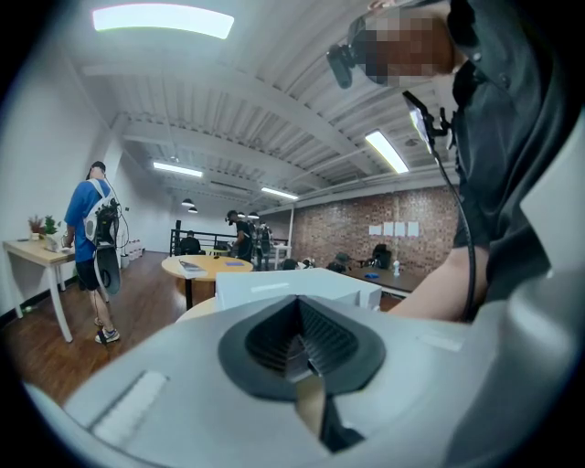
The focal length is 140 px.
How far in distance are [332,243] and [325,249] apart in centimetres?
30.0

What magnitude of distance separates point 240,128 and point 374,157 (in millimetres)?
2693

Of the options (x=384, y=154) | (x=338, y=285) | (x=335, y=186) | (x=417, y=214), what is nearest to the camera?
(x=338, y=285)

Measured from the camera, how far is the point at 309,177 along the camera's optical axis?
355.8 centimetres

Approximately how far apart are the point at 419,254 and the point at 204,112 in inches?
179.56

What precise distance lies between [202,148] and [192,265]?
2.303 metres

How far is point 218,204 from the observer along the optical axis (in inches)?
192.38

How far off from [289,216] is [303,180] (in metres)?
2.058

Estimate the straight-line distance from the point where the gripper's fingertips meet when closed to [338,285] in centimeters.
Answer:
32.3

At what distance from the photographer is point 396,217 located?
257.8 centimetres

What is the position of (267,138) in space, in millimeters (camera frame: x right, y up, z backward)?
(-478, 1719, -2328)

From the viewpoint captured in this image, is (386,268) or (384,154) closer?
(384,154)

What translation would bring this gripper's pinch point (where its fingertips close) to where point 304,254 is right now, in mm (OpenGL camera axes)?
(425, -859, -4687)

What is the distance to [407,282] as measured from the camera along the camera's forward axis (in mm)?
1088

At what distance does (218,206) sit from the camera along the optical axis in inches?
191.89

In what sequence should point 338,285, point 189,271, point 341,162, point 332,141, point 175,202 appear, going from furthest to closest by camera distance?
1. point 175,202
2. point 341,162
3. point 332,141
4. point 189,271
5. point 338,285

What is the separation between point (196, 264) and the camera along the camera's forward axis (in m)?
1.212

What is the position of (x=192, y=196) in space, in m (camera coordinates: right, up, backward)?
(-3.709, 1.214, -4.390)

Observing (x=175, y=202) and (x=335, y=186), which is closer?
(x=335, y=186)

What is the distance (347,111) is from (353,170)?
1834mm

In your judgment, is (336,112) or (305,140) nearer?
(336,112)

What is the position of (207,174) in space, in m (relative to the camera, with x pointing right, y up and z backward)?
(-2.582, 1.672, -3.669)

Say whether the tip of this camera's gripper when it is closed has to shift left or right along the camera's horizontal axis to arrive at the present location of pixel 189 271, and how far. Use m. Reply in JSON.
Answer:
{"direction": "left", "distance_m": 0.788}

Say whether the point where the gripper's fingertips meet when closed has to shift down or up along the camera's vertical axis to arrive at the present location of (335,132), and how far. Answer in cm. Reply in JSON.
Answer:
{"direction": "up", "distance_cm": 158.7}

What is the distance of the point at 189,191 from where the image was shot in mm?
4147

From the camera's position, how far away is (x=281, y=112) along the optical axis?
4.595 feet

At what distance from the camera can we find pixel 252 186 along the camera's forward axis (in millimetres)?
4530
